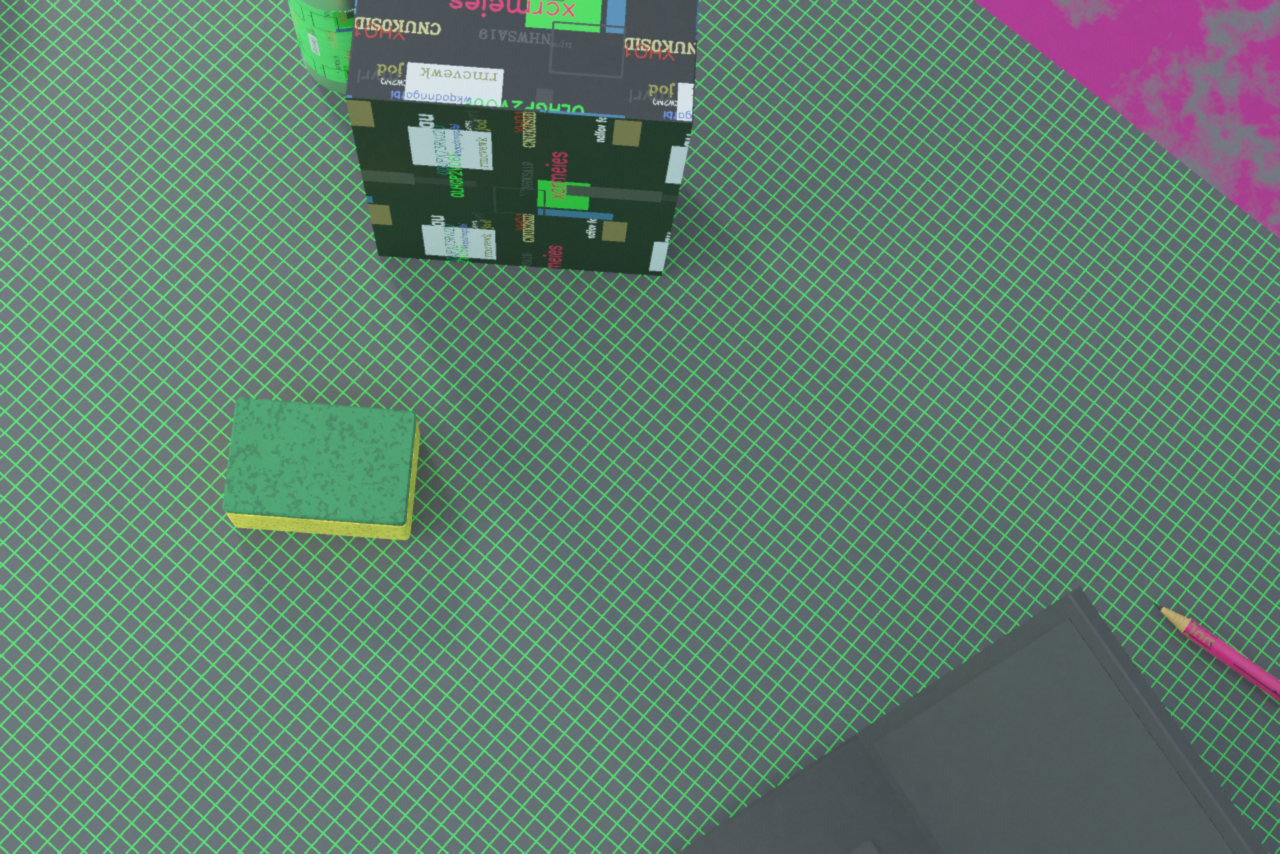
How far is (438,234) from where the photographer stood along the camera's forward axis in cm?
100.4

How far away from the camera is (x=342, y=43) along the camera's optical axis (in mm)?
1007

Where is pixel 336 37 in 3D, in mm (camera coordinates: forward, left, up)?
(1000, 161, 207)

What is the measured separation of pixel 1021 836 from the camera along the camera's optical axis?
35.03 inches

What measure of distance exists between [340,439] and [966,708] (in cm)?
34.4

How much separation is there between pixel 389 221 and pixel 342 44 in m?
0.102

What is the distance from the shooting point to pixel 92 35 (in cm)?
106.7

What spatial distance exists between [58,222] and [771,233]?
39.5 cm

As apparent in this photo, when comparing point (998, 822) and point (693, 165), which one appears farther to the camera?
point (693, 165)

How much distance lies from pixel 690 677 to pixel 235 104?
41.1 cm

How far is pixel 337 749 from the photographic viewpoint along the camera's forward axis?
968mm

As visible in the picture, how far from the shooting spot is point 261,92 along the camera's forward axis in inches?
41.88

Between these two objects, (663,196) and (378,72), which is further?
(663,196)

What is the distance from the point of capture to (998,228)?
106.8cm

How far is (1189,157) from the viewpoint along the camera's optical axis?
2001 millimetres

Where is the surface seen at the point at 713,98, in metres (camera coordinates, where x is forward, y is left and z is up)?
(1.080, -0.042, 0.189)

